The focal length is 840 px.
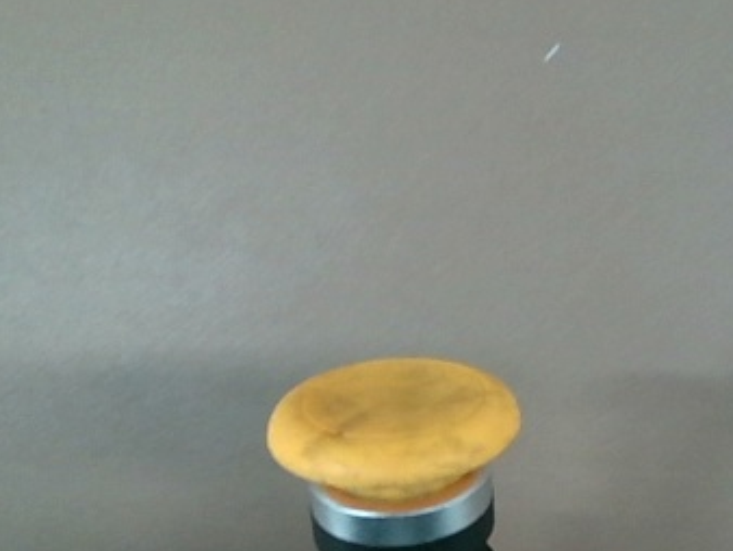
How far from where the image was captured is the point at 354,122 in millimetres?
240

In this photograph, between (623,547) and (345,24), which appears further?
(345,24)

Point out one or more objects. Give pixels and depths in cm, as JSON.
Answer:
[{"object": "round orange cap", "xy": [393, 428], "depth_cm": 12.1}]

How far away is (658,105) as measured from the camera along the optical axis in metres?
0.218

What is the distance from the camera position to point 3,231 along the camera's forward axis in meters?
0.267

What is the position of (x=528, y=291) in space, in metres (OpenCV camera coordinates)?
(0.044, 0.004, 0.226)

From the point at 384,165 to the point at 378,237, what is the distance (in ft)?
0.065

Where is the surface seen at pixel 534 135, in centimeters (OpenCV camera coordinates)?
(4.5, -3.7, 22.6)

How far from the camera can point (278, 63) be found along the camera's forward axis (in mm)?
246

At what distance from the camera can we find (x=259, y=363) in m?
0.246

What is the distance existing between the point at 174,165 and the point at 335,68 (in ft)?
0.178

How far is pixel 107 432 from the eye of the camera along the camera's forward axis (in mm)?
257

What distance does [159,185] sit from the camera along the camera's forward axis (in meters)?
0.255

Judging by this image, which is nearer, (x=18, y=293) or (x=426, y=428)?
(x=426, y=428)

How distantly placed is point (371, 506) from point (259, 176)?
0.471 ft

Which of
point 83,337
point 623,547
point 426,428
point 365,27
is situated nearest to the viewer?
point 426,428

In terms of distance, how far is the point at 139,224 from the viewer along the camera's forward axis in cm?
25.6
